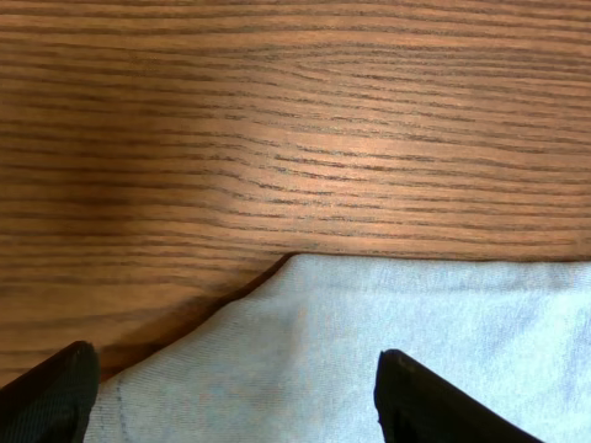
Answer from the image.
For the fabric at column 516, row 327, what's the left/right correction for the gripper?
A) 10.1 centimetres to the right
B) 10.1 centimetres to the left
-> A)
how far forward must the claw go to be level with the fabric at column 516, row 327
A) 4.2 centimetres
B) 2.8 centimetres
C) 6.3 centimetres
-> A)
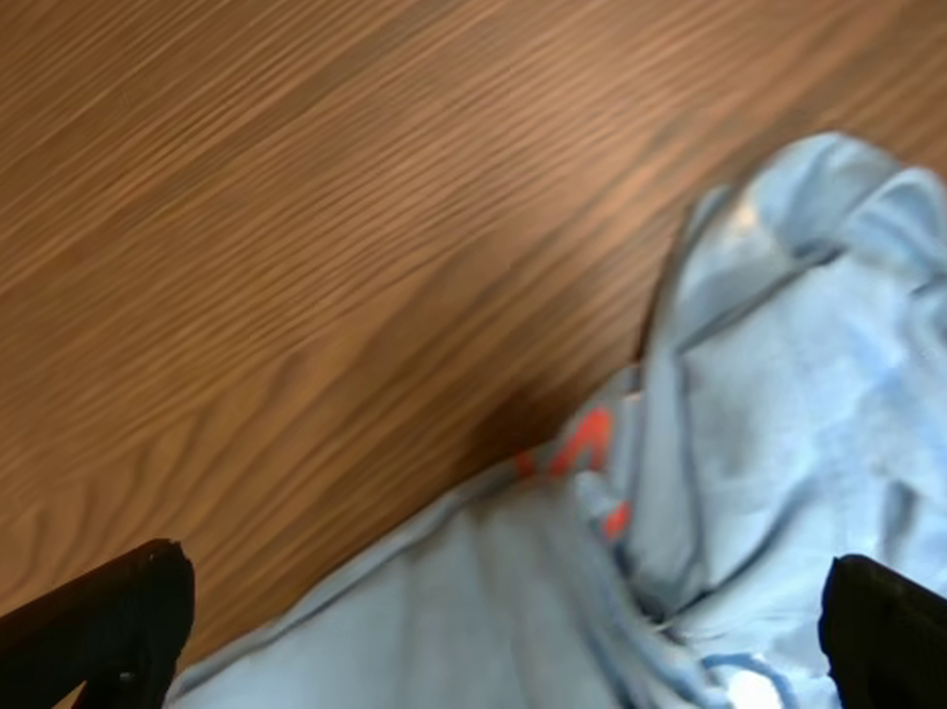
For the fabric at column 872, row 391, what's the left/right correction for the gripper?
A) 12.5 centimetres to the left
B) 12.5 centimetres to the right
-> B)
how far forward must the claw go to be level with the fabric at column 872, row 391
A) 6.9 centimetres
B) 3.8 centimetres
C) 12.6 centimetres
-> C)
